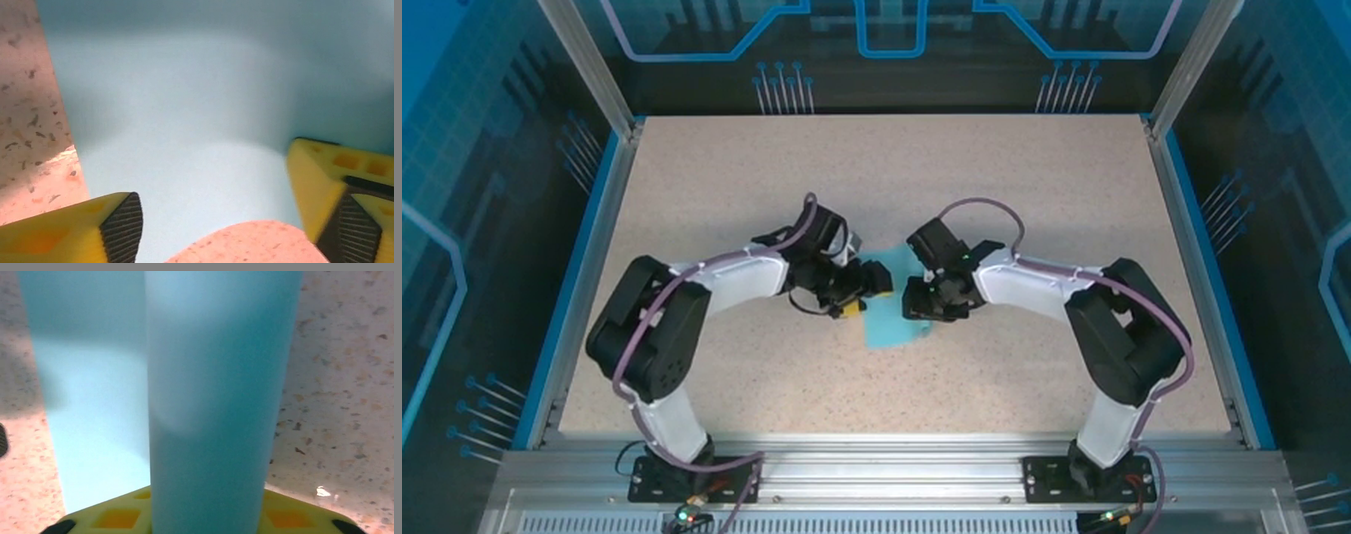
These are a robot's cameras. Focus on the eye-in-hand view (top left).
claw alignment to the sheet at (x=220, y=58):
left by 0.8 centimetres; up by 2.6 centimetres
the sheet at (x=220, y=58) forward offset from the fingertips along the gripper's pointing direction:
5.3 centimetres
